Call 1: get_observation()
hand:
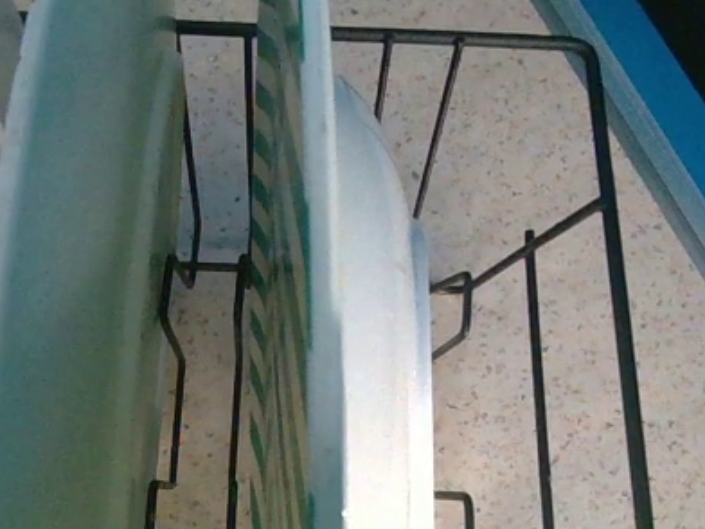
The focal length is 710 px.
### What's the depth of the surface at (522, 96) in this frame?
It's 401 mm away.

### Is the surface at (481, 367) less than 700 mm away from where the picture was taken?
Yes

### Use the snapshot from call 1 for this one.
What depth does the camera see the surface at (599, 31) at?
It's about 460 mm away.

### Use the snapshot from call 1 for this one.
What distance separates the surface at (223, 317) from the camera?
Around 334 mm.

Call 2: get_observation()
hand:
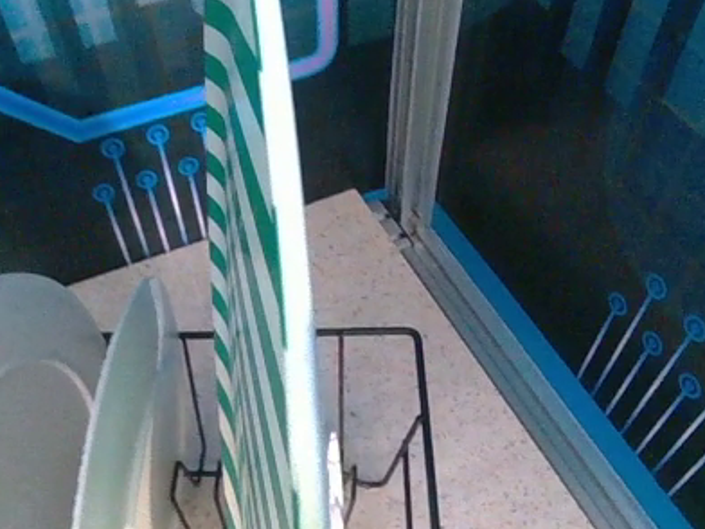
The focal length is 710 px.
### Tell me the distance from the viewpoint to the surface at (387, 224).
Somewhere near 699 mm.

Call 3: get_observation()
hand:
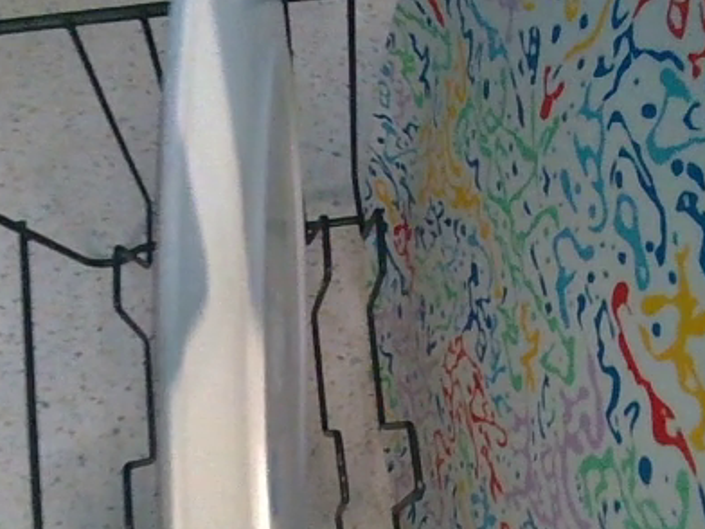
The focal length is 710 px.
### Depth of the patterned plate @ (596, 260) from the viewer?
I'd say 167 mm.

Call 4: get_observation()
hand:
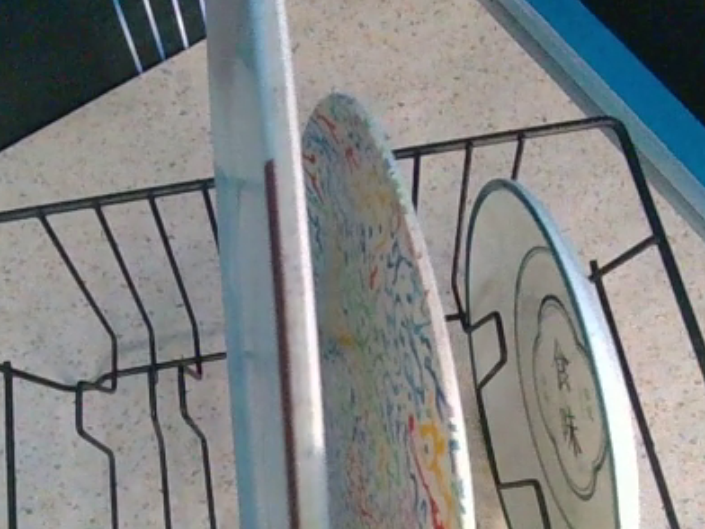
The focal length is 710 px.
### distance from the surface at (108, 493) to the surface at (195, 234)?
About 166 mm.

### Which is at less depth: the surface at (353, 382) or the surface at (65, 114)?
The surface at (353, 382), I think.

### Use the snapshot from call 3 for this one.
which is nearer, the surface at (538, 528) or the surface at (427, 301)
The surface at (538, 528), I think.

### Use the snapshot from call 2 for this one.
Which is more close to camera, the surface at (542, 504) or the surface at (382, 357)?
The surface at (542, 504), it seems.

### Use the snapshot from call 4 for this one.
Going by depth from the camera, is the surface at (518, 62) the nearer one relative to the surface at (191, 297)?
No

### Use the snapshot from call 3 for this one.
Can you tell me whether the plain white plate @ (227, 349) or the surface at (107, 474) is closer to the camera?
The plain white plate @ (227, 349), I think.

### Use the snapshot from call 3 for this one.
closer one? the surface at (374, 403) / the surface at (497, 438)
The surface at (497, 438) is closer to the camera.

